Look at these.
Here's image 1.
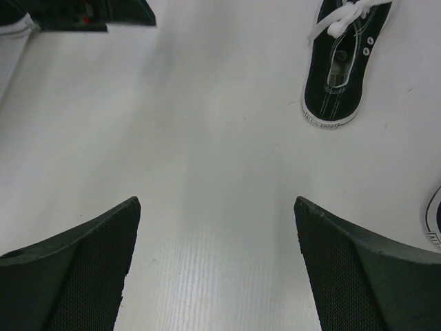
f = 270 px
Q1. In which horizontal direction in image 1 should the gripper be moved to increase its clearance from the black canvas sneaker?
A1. Left.

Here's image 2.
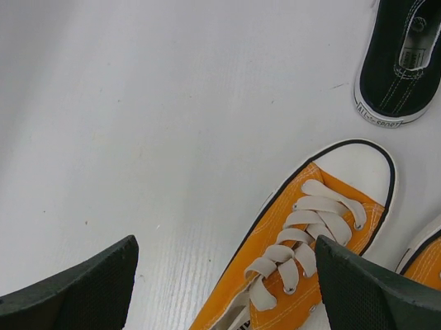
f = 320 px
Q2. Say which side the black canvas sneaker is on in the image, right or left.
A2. Right.

